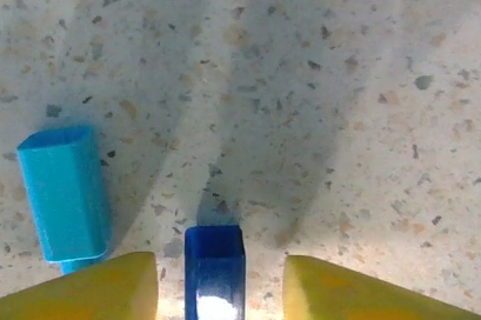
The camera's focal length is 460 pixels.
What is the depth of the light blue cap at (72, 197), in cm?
8.5
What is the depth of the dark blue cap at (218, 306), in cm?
9.2
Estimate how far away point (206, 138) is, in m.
0.093
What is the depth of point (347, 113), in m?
0.093
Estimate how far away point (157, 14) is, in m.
0.087
